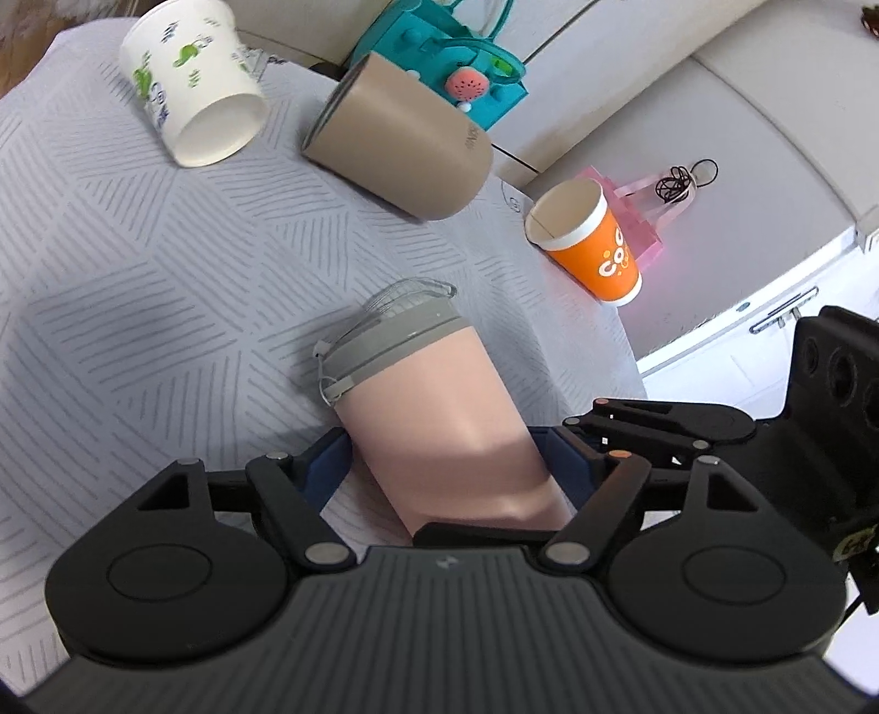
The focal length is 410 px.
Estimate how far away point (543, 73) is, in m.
0.821
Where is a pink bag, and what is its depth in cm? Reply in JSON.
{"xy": [639, 227], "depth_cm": 82.7}
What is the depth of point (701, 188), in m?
0.785
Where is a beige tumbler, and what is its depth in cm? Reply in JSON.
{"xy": [410, 380], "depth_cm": 12.5}
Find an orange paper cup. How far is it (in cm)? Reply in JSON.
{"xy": [572, 221], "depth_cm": 35.2}
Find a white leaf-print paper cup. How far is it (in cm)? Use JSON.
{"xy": [181, 55], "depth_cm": 12.1}
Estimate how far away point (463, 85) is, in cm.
59.7
